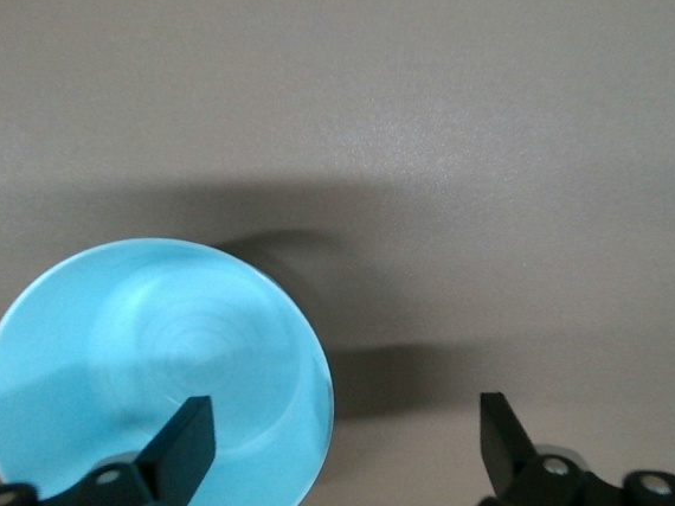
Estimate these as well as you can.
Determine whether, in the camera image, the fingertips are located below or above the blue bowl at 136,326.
Below

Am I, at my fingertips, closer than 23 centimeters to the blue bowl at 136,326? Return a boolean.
True

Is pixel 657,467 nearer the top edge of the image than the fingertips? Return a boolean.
False

